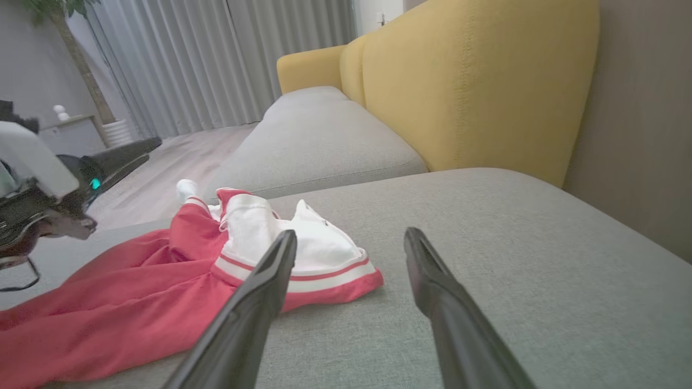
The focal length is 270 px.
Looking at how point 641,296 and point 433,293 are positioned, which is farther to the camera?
point 641,296

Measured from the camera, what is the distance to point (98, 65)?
9.072 feet

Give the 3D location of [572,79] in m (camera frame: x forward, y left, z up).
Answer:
(0.494, -0.434, 0.264)

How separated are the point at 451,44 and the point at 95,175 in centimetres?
58.6

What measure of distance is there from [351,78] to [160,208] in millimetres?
1441

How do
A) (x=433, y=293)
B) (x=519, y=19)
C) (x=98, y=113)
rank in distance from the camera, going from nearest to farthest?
(x=433, y=293) < (x=519, y=19) < (x=98, y=113)

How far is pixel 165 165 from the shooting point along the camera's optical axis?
87.93 inches

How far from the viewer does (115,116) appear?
9.580 feet

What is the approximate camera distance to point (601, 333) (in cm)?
17.9

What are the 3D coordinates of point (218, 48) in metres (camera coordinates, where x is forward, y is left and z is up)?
(3.041, 1.494, 1.949)

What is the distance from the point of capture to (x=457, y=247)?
26.7 cm

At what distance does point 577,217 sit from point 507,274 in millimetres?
141

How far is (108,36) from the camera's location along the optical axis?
2.83 meters

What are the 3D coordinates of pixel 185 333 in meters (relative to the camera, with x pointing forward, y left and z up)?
(0.197, 0.121, -0.088)

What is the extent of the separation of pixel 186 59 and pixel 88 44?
0.95m

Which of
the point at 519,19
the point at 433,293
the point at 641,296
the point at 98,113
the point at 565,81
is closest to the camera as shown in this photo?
the point at 433,293

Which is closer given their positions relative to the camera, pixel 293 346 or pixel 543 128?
pixel 293 346

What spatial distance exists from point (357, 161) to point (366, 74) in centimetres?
96.1

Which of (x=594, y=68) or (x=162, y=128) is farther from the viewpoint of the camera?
(x=162, y=128)

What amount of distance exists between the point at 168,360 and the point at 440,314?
21.9cm

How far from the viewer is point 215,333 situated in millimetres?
68

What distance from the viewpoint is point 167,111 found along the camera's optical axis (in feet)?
10.73

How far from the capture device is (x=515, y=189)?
36.1cm
